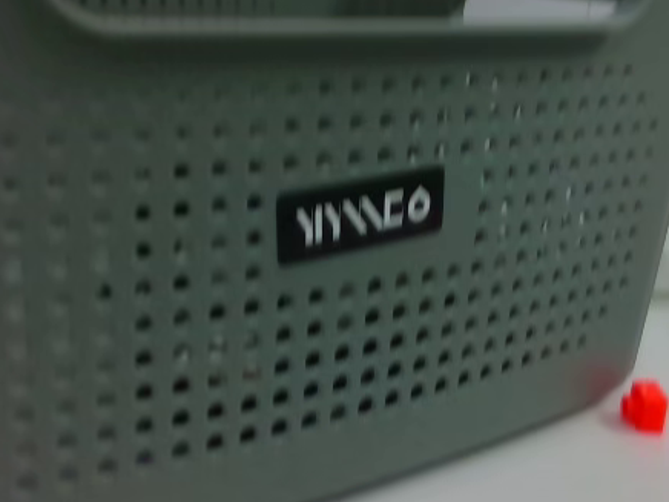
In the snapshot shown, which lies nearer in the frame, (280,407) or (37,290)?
(37,290)

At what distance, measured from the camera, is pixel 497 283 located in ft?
1.026

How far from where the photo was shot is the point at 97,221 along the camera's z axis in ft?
0.746

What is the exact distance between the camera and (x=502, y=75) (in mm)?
282

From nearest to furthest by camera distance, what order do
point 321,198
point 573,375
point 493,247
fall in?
point 321,198 → point 493,247 → point 573,375

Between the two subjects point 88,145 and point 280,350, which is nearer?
point 88,145

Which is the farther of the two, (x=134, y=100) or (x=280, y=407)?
(x=280, y=407)

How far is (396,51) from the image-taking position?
0.255 metres

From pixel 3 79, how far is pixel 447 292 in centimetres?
15.2

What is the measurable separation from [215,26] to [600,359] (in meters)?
0.219

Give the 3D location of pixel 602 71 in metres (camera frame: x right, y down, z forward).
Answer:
(0.088, -0.059, 0.308)

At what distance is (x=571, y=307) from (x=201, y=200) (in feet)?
0.527

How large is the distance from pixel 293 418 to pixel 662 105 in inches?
6.82

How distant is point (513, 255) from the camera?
311 mm

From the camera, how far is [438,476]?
33.1 cm

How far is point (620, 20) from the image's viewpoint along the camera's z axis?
294 millimetres

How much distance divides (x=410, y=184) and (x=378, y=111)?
1.04 inches

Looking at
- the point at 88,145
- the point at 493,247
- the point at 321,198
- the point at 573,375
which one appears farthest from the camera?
the point at 573,375

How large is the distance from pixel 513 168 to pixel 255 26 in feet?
0.361

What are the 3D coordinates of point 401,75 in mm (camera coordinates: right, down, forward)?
(19, -49, 260)

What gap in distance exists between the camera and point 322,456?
0.964 feet

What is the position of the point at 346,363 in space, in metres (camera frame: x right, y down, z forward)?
(0.003, 0.034, 0.284)

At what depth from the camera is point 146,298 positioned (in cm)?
24.2
